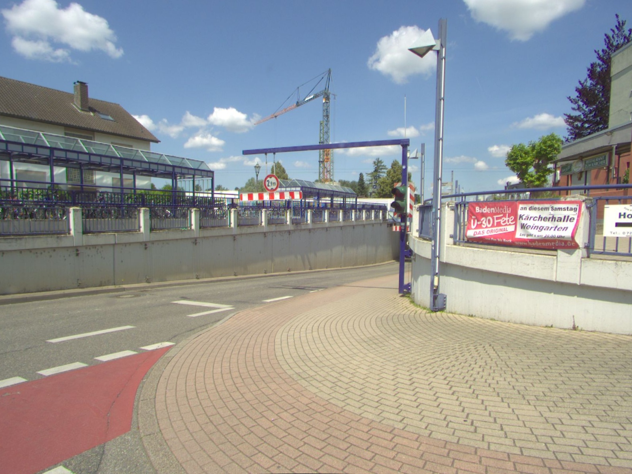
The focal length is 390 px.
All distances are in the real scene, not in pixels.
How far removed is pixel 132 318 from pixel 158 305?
209cm

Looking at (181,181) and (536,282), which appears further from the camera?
(181,181)

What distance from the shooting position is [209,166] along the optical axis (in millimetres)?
21163

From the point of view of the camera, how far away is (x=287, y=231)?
23147 millimetres

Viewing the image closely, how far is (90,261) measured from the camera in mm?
12396

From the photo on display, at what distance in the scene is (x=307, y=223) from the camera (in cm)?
2539

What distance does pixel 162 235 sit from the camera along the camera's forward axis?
48.7ft

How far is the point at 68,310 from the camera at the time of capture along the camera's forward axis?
910cm

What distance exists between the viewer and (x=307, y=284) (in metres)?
17.2

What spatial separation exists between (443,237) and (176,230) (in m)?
11.2

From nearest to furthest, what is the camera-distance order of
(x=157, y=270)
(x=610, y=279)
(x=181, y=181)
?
(x=610, y=279) < (x=157, y=270) < (x=181, y=181)

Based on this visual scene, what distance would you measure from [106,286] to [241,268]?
24.1ft

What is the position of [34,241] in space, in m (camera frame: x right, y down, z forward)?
(-8.03, 0.12, 10.81)

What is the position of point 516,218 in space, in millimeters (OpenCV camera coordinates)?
(3186, -283, 6263)

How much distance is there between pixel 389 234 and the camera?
42.4m

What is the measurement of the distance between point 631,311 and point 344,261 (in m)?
25.9

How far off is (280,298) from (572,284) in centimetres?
839

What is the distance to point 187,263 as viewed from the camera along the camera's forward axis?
52.9 feet

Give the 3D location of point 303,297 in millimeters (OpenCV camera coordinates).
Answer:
(-382, 1732, 11522)

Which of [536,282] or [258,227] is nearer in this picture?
[536,282]

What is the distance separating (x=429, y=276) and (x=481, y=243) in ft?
6.30

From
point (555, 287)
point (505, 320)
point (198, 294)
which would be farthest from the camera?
point (198, 294)

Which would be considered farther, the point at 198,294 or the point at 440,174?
the point at 198,294
